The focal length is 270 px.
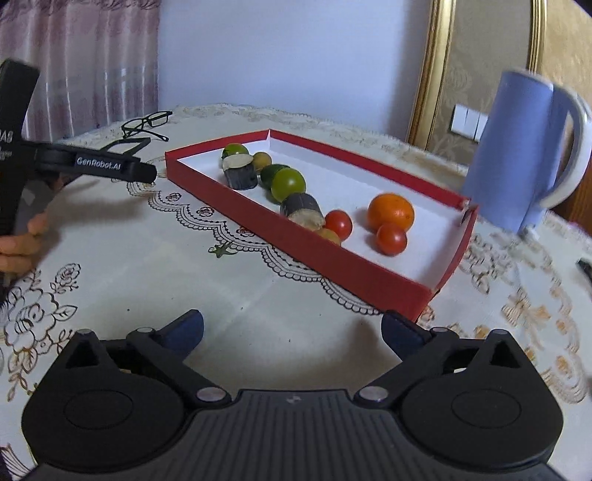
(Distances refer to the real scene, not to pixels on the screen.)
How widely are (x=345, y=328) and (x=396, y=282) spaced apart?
0.042m

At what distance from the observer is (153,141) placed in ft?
1.482

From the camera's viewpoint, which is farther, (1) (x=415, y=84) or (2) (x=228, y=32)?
(2) (x=228, y=32)

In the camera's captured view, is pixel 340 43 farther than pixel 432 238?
Yes

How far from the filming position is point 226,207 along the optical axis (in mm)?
243

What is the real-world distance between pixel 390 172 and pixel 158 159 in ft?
1.090

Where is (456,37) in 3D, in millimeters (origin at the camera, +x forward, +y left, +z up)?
(563, -514, 658)

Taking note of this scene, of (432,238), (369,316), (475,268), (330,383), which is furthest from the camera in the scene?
(432,238)

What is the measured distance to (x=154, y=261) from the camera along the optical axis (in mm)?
196

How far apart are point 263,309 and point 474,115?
2.960ft

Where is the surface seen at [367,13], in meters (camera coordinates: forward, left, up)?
(0.692, -0.266, 0.823)

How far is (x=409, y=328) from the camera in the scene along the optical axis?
0.099m

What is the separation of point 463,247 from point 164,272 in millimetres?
232

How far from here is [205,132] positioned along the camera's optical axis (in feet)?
1.645

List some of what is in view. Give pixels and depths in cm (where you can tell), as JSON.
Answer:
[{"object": "red box", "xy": [326, 259], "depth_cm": 18.7}, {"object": "blue kettle", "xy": [525, 148]}]

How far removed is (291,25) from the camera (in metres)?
0.810

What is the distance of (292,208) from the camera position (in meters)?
0.212

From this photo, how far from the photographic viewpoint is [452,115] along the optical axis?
707mm
